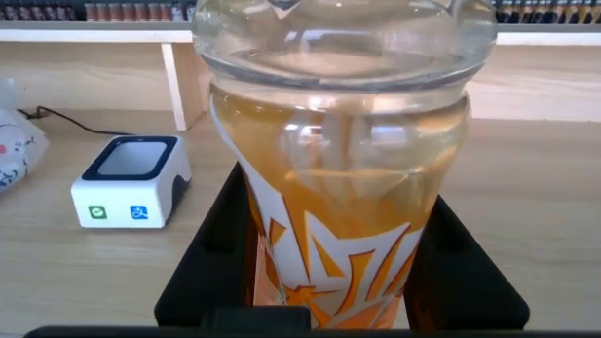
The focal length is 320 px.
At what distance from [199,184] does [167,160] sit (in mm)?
76

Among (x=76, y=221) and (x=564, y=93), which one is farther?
(x=564, y=93)

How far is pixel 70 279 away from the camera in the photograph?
26.4 cm

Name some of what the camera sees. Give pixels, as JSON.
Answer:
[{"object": "bottle", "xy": [345, 188]}]

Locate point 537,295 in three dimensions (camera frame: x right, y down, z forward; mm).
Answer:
(194, 104, 259)

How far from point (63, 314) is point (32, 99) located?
617mm

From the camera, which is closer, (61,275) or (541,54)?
(61,275)

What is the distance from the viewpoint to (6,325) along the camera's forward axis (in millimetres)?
229

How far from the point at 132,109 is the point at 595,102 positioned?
0.86m

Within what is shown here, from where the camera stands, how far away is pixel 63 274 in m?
0.27

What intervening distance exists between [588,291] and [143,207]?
1.281 feet

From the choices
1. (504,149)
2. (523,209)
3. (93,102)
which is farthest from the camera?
(93,102)

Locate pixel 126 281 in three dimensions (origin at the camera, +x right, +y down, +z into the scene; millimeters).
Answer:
(-145, 94, 262)

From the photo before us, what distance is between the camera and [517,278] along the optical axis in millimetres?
273

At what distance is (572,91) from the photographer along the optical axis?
54.9 cm

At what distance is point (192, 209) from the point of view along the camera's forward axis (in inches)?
13.33

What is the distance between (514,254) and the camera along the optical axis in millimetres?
295

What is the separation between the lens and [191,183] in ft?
1.23
